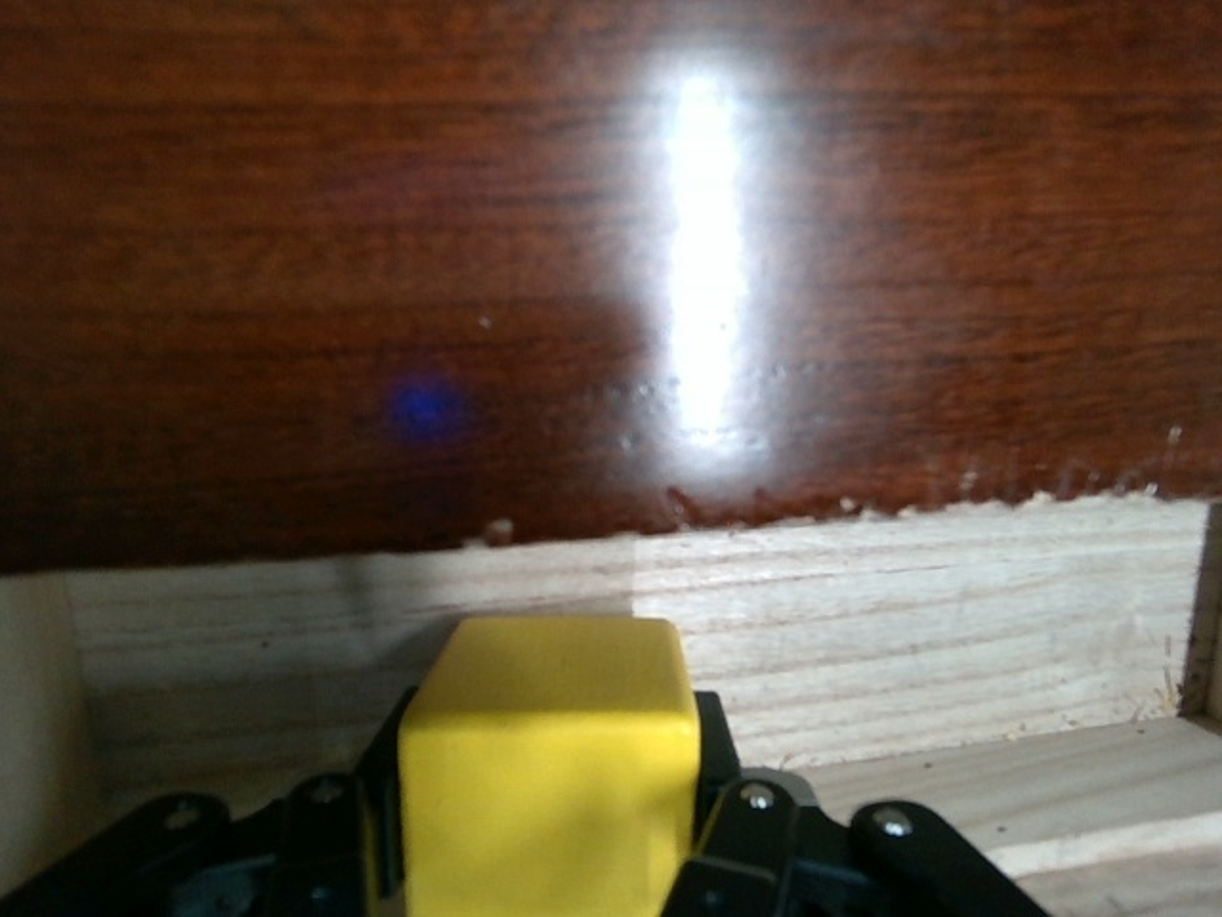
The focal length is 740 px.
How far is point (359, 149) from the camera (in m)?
0.076
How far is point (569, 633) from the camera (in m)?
0.156
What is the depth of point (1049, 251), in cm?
9.1
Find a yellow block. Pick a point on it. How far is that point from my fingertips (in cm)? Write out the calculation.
Where the fingertips would meet: pixel (567, 730), depth ≈ 16.4 cm
Yellow block: pixel (548, 734), depth ≈ 12.0 cm
Forward = object depth − fingertip depth = 12.0 − 16.4 = -4.4 cm
Right of the fingertips ≈ 0.0 cm
Down from the fingertips ≈ -1.5 cm
Straight-line distance = √(forward² + right² + down²) = √((-4.4)² + 0.0² + (-1.5)²) = 4.6 cm
